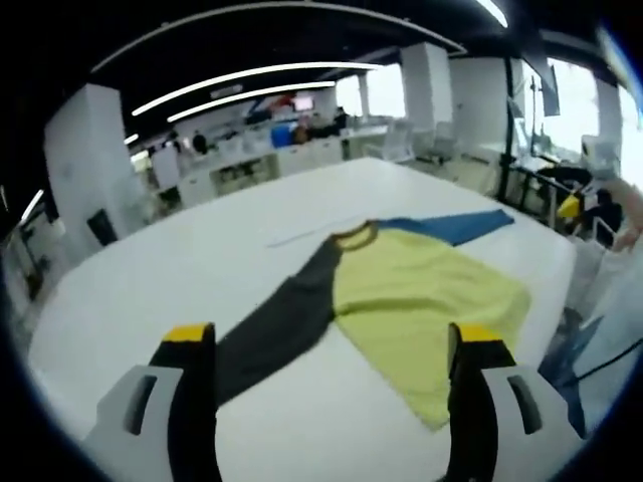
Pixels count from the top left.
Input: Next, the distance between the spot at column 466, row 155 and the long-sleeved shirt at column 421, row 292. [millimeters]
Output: Approximately 5045 millimeters.
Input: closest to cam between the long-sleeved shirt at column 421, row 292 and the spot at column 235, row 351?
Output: The nearer one is the spot at column 235, row 351.
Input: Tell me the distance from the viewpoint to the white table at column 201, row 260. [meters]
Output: Approximately 0.506 meters.
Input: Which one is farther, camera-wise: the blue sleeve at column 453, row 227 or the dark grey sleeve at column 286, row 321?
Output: The blue sleeve is the more distant one.
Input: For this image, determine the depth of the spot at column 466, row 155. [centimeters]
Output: 391.6 centimeters or so.
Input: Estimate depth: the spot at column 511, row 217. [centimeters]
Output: It's roughly 48.6 centimeters from the lens.
